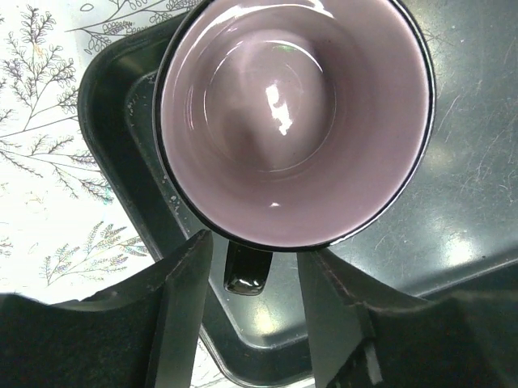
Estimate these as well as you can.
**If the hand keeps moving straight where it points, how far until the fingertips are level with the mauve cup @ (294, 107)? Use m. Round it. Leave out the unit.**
0.05

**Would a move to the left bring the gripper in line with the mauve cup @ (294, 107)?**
no

